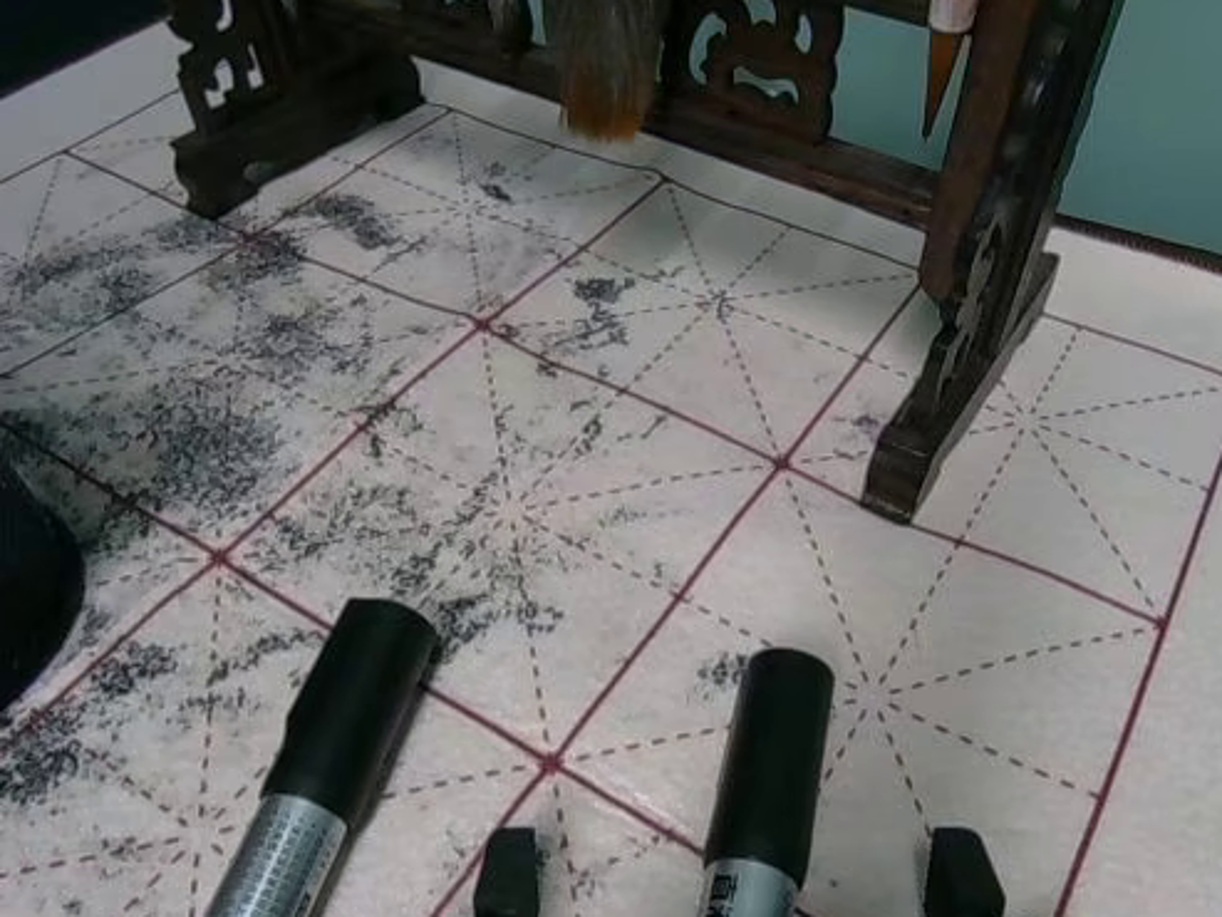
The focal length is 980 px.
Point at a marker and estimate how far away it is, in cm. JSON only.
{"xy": [350, 717], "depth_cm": 18.8}
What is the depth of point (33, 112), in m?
0.364
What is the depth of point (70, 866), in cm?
18.5
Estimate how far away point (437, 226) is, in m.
0.319
